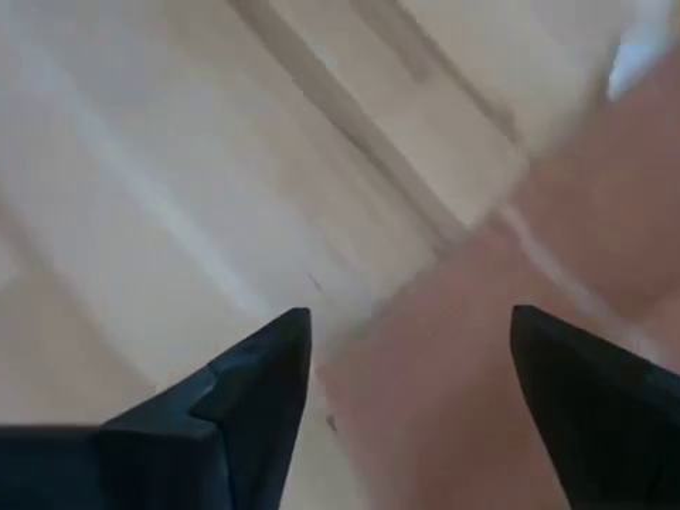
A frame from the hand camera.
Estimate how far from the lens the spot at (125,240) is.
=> About 6.6 inches.
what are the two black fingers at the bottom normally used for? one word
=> grasping
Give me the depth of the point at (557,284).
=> About 6.9 inches.
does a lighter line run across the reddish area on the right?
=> yes, a pale one
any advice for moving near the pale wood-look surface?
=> go slow, avoid scratching it
